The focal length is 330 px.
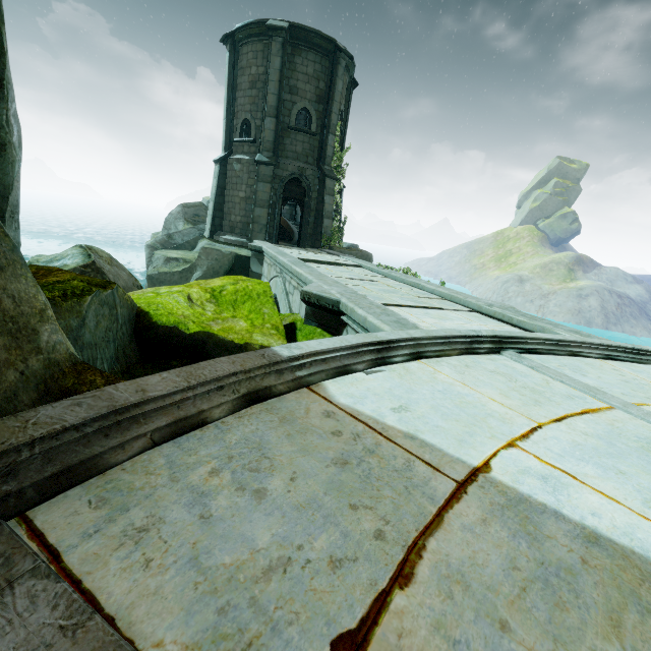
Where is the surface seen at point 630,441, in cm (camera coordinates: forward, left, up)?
(247, -231, -88)

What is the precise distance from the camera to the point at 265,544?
1.27 metres

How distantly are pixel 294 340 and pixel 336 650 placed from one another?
4.90 m

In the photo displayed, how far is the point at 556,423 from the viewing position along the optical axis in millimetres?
2582

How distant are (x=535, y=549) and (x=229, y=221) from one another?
62.2 ft

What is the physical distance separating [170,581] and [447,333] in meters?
3.67

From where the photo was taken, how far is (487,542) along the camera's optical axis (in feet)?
4.68

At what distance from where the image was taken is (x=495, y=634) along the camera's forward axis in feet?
3.56

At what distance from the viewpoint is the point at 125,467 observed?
5.03 ft

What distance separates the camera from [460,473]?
1839mm

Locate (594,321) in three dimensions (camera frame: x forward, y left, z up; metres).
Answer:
(36.97, -30.56, 0.40)

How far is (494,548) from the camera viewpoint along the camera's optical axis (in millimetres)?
1401

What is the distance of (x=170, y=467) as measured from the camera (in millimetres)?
1572

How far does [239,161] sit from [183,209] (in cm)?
621

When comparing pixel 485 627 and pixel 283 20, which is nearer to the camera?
pixel 485 627

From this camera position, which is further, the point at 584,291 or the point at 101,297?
the point at 584,291

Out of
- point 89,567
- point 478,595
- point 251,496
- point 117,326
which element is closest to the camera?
point 89,567

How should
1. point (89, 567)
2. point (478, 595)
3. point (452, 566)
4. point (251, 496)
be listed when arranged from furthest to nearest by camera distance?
point (251, 496) → point (452, 566) → point (478, 595) → point (89, 567)

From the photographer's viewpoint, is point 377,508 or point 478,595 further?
point 377,508

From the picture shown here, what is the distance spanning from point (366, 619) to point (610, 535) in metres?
1.33

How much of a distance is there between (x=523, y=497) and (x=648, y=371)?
4263 millimetres

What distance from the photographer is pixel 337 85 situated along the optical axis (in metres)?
16.3

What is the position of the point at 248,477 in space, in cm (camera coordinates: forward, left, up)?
(158, 37, -74)
